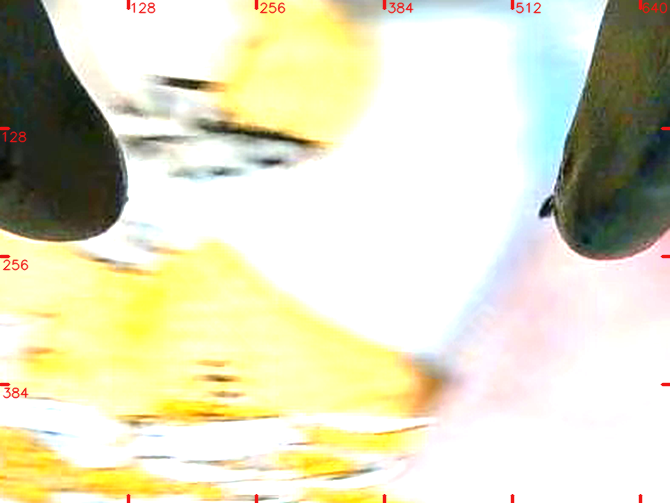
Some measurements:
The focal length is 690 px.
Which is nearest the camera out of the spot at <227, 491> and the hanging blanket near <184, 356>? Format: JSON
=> {"answer": "hanging blanket near <184, 356>"}
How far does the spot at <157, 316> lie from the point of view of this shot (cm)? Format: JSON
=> {"answer_cm": 49.4}
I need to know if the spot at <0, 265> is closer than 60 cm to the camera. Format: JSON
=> {"answer": true}
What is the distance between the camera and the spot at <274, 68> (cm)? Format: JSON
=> {"answer_cm": 33.9}
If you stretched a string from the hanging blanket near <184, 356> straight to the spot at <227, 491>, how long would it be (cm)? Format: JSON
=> {"answer_cm": 48.7}
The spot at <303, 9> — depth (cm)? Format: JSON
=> {"answer_cm": 32.6}
